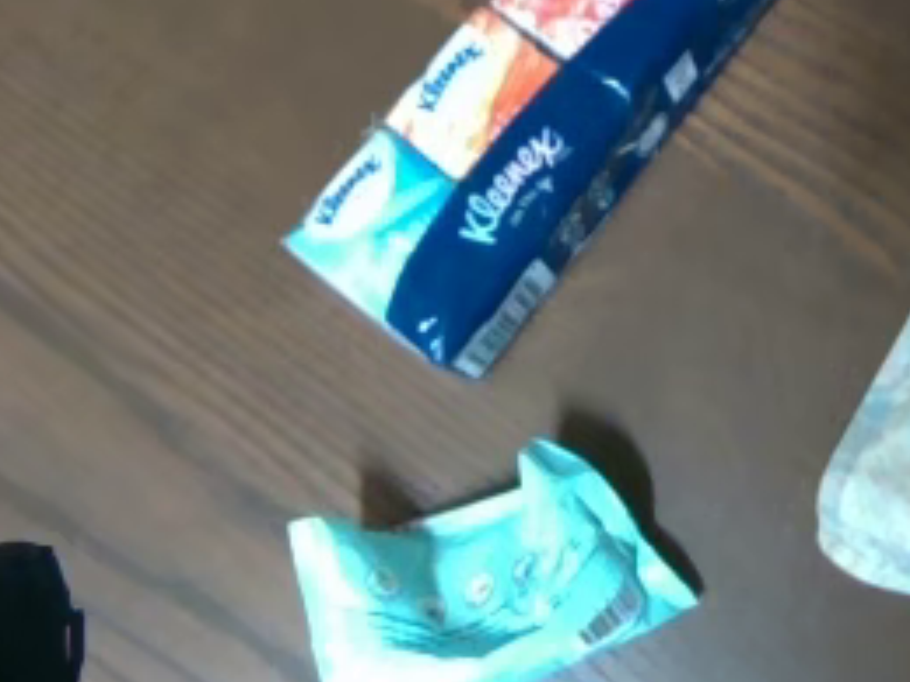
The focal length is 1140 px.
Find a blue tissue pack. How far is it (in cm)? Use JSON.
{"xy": [439, 246], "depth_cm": 37.3}
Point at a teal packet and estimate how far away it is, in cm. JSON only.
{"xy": [460, 599], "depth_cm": 37.9}
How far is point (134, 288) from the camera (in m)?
0.445
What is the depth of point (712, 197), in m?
0.428
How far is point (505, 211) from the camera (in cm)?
37.4
